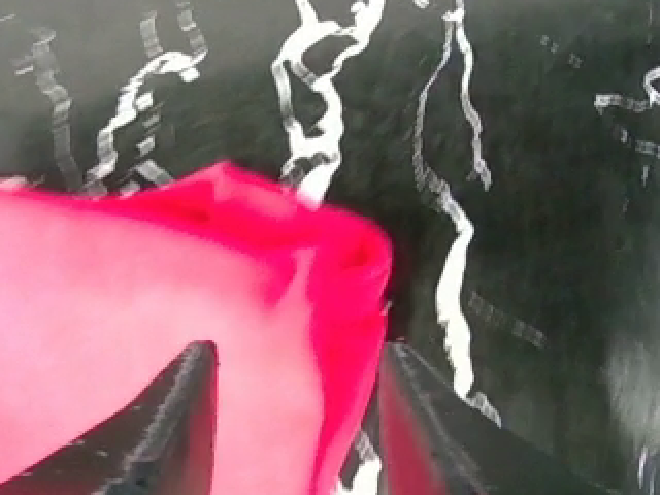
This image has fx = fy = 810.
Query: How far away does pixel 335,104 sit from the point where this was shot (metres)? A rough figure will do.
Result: 0.24 m
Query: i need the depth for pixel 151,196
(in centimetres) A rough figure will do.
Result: 24 cm
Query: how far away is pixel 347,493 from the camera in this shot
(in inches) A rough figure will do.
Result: 10 in
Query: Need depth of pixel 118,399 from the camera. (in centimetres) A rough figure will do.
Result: 22 cm
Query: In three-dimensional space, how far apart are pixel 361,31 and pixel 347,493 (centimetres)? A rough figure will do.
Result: 14 cm
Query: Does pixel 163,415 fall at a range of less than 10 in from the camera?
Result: Yes
